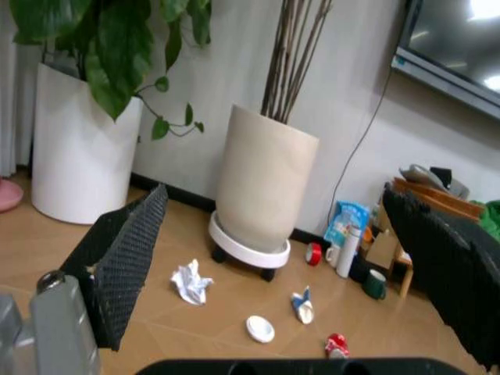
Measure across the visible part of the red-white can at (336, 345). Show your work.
Actual span ≈ 7.4 cm
Edges: (325, 345), (347, 345)
Span in the image = 347 - 325 = 22 px
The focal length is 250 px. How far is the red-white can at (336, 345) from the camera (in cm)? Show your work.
Distance from the camera = focal length × actual span / span in the image = 250 × 7.4 / 22 = 84.1 cm
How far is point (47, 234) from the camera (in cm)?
86.8
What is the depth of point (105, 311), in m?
0.067
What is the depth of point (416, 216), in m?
0.100
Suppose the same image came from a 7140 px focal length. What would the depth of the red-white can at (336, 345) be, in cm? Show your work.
Distance from the camera = focal length × actual span / span in the image = 7140 × 7.4 / 22 = 2401.6 cm
